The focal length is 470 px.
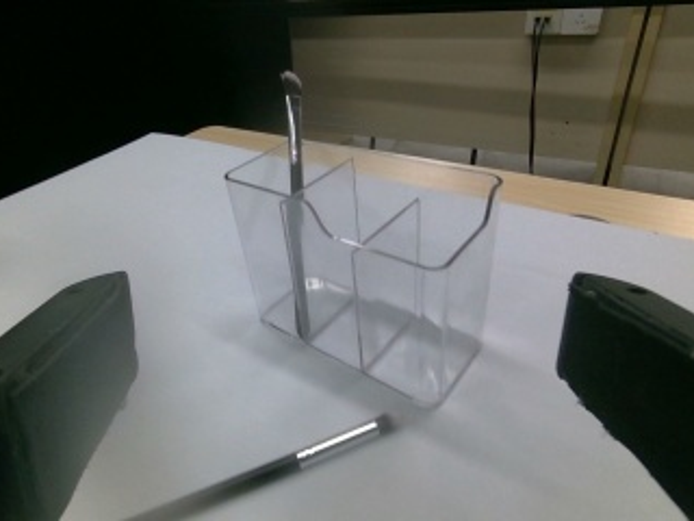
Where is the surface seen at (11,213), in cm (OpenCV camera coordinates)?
(-35.3, -4.9, 46.4)

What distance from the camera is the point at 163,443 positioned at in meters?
0.228

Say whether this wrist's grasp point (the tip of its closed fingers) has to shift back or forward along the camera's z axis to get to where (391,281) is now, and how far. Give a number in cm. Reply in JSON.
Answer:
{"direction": "forward", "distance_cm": 9.2}

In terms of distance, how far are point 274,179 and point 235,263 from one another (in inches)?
4.27

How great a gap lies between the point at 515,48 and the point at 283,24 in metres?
0.644

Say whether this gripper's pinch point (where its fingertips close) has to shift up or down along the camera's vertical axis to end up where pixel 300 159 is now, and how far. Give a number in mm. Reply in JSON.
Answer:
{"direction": "up", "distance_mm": 65}

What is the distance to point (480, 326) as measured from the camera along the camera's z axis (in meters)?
0.254

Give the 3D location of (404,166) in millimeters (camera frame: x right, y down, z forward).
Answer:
(29, -48, 245)

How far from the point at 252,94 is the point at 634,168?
3.508 feet

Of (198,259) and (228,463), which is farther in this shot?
(198,259)

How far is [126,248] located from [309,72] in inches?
57.25

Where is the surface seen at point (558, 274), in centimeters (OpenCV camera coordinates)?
(13.5, 0.9, 31.5)

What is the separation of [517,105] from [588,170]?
0.280 meters

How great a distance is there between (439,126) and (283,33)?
568 mm

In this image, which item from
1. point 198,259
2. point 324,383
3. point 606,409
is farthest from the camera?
point 198,259

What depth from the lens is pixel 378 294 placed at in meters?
0.214

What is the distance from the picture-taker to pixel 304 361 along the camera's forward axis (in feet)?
0.880

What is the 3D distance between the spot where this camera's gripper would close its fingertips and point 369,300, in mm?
109

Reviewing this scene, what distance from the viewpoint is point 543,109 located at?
1364mm

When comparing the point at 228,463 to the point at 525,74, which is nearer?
the point at 228,463

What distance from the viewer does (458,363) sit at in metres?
0.241

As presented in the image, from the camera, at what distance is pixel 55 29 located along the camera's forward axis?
0.834 metres

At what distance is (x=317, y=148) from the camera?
0.272m

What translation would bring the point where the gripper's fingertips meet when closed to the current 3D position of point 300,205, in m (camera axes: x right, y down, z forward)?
(-0.020, -0.032, 0.103)

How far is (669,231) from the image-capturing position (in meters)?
0.380

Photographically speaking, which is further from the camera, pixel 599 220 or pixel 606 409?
pixel 599 220

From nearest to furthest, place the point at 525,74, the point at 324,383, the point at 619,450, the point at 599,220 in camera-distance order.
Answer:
the point at 619,450
the point at 324,383
the point at 599,220
the point at 525,74
